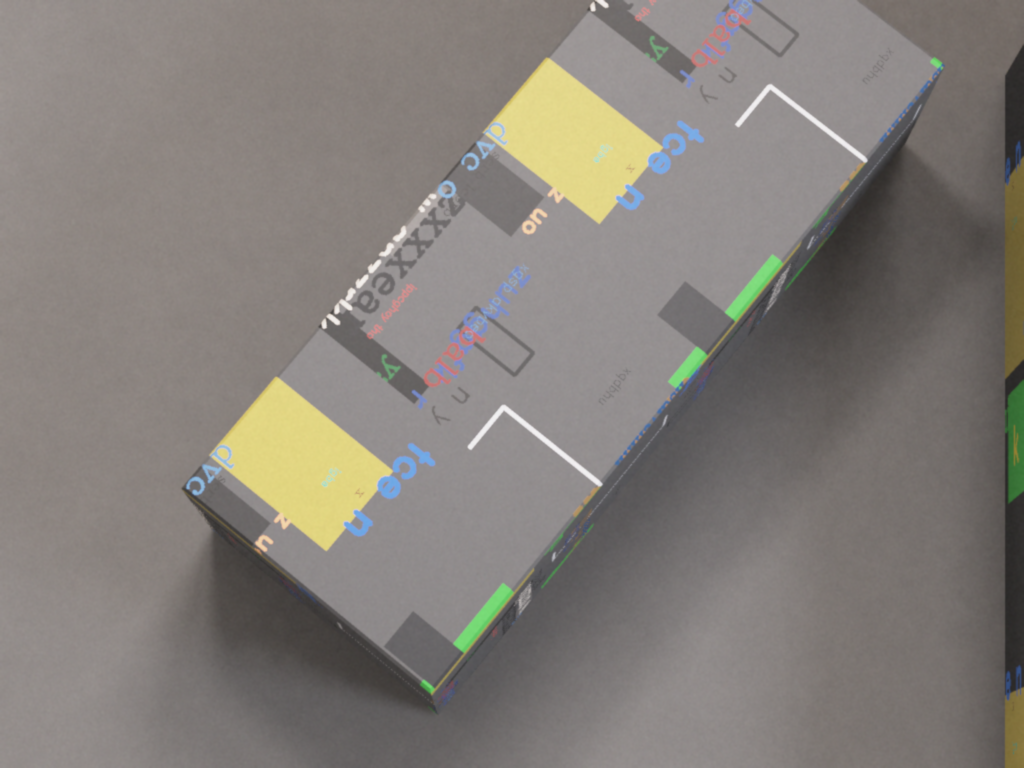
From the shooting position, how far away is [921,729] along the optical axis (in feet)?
2.304

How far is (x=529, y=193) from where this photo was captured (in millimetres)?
658

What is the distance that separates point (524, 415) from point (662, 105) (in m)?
0.082

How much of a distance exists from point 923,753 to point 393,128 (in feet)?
0.696

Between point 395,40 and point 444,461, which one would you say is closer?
point 444,461

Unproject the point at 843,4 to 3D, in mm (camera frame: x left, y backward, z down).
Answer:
(-80, -667, -91)

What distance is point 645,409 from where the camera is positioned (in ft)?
2.125

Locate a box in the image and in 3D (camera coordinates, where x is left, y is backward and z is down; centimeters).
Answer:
(555, 315), at (-1.0, -65.2, -1.6)

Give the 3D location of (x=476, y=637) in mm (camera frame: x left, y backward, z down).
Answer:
(8, -638, 58)

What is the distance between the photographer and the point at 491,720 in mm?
703

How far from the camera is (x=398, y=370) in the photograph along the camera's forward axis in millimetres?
650

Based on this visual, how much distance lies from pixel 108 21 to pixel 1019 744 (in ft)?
0.990

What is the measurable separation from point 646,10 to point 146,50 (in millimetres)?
147

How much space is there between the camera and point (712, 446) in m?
0.716

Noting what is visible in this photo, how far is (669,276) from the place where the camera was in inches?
25.74

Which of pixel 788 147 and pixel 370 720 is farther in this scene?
pixel 370 720

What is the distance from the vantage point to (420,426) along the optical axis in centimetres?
64.7
